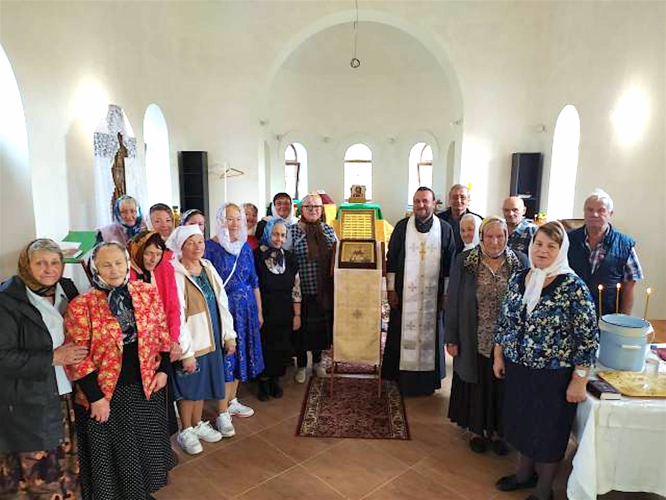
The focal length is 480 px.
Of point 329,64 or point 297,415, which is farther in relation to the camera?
point 329,64

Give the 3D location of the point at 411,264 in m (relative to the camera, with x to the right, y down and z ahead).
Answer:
(0.64, 0.12, 3.89)

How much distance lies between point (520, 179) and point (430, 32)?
304cm

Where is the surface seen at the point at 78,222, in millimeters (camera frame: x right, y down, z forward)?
(-2781, -303, 5234)

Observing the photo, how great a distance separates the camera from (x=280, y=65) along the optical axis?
900 centimetres

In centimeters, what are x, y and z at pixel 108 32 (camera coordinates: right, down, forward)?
(-279, -270, 596)

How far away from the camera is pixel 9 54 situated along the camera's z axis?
13.0 ft

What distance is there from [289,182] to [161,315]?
40.3 ft

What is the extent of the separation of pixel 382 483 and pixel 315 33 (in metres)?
8.04

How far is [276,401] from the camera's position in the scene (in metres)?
3.93

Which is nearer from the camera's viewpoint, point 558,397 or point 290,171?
point 558,397

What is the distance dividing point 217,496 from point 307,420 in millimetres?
989

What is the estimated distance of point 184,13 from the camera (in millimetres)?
8344

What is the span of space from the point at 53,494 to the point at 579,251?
353 centimetres

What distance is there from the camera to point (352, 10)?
832 centimetres

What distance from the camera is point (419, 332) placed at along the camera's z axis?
3.94m

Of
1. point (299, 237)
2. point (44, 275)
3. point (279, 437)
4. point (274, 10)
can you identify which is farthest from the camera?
point (274, 10)

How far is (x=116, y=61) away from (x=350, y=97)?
8.52 m

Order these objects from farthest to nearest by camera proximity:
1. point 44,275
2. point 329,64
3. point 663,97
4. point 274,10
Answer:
point 329,64 > point 274,10 > point 663,97 > point 44,275

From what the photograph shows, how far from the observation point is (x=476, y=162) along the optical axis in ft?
28.5

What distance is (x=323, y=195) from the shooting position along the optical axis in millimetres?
12055

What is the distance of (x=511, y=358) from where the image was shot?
99.0 inches

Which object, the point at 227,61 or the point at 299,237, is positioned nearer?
the point at 299,237
